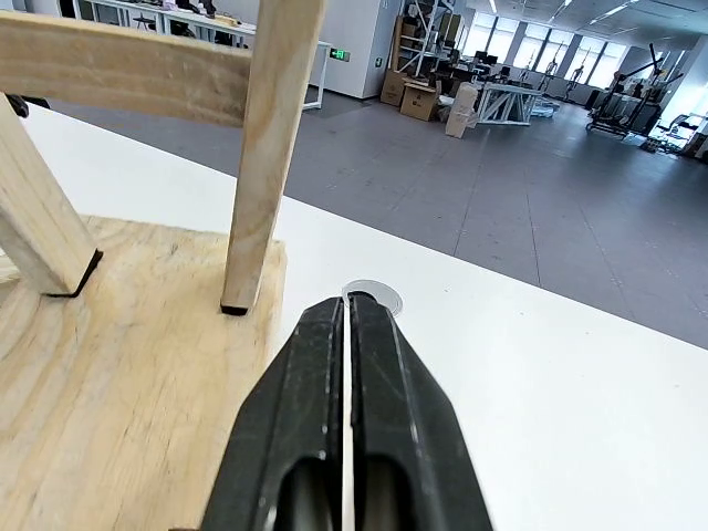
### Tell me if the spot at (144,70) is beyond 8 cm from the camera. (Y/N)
Y.

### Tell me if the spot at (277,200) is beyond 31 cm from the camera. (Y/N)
N.

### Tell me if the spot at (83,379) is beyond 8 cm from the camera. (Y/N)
Y.

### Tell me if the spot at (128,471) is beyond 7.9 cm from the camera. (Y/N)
Y.

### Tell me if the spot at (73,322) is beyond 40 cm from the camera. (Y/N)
N.

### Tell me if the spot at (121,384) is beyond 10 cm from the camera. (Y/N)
Y.

